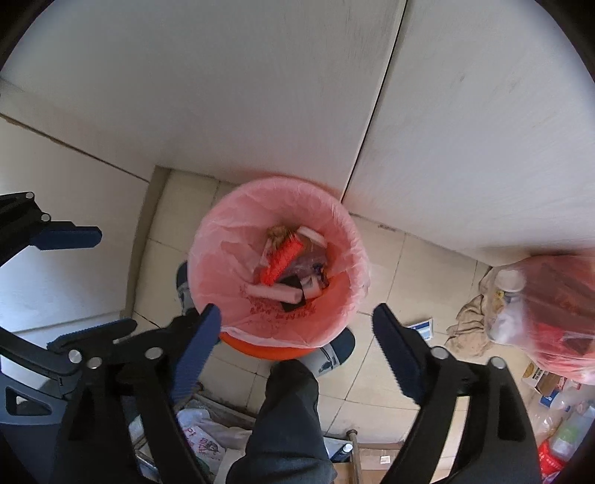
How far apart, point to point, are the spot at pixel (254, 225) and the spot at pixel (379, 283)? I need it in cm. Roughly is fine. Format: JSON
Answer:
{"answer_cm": 37}
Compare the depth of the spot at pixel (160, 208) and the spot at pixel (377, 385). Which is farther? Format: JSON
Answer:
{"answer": "spot at pixel (160, 208)"}
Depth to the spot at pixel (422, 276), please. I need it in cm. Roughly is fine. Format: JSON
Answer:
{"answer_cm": 59}
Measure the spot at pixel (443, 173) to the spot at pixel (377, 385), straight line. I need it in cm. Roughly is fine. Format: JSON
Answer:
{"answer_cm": 65}
